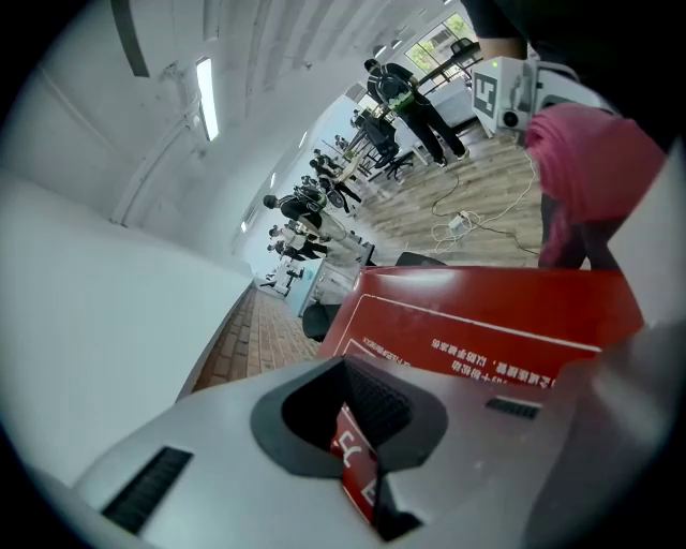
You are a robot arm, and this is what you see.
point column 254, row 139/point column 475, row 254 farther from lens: Point column 254, row 139.
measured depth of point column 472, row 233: 1.27 m.
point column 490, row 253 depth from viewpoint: 1.07 m.
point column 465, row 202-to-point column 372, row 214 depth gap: 1.42 m.
